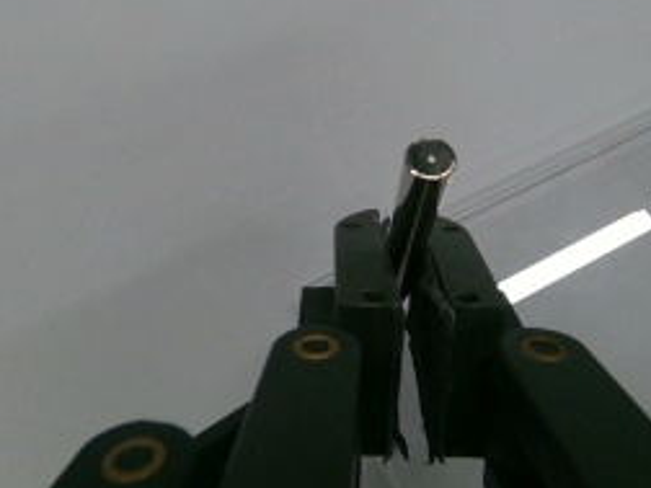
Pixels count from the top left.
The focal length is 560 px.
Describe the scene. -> A black gripper with brass-coloured rings at its joints holds a shiny, dark, rod-like item between its jaws. Behind it is a plain grey background, with thin diagonal lines and a bright white strip on the right.
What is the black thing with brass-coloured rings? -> It is a robotic gripper with two jaws.
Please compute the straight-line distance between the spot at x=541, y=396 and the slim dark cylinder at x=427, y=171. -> About 3.1 cm.
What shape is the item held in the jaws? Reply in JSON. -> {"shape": "cylinder"}
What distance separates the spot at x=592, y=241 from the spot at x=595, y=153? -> Looks like 2.6 cm.
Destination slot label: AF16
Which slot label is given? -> The slot label given is AF16.
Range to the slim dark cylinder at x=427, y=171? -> Its depth is about 7.5 cm.
